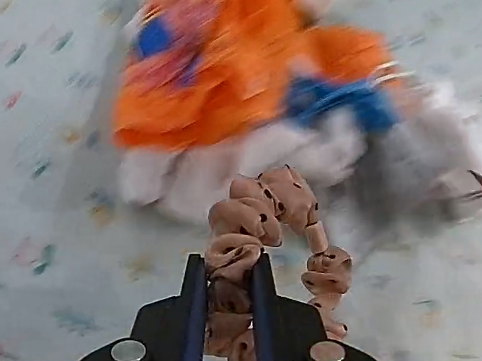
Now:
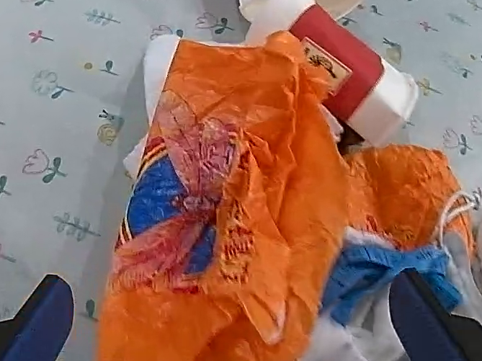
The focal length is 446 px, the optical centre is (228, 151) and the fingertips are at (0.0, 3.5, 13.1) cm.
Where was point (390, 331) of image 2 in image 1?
[340, 138]
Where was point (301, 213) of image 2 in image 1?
[264, 35]
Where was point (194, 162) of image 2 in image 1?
[184, 16]
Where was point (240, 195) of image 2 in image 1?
[221, 25]
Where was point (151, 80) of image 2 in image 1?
out of view
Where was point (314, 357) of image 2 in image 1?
[280, 148]
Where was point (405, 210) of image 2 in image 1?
[346, 72]
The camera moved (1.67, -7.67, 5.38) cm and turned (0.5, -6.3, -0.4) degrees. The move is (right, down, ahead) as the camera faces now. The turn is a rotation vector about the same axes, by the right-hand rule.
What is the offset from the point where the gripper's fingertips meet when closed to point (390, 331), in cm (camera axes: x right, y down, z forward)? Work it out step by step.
In image 1: (340, 138)
Lens distortion: too large to triangulate
Estimated depth ≈ 16.2 cm
Right of the camera ≈ 6.6 cm
Down from the camera ≈ 7.3 cm
From the fingertips = (right, down, depth) - fingertips = (6.6, 7.3, 16.2) - (0.0, 3.5, 13.1) = (6.6, 3.8, 3.1) cm
Between the fingers? no
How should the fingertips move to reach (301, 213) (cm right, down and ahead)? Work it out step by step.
In image 1: (264, 35)
Lens distortion: small
Corrected for the turn = (264, 35) rotated by (-0.5, 6.3, 0.4) degrees = (315, 38)
Parallax in y = 38 - 213 = -175 px
Pixels from centre = 38 - 151 = -113 px
Depth = (focal length × move down - pixels from centre × move ahead) / parallax = (446 × (-7.67) - (-113) × 5.38) / (-175) = (-3420.82 - (-607.94)) / (-175) = -2812.88 / (-175) = 16.1 cm
Right of the camera = (x - centre x) × depth / focal length = (301 - 228) × 16.1 / 446 = 2.6 cm
Down from the camera = (y - centre y) × depth / focal length = (213 - 151) × 16.1 / 446 = 2.2 cm
From the fingertips = (right, down, depth) - fingertips = (2.6, 2.2, 16.1) - (0.0, 3.5, 13.1) = (2.6, -1.3, 3.0) cm
Between the fingers? no
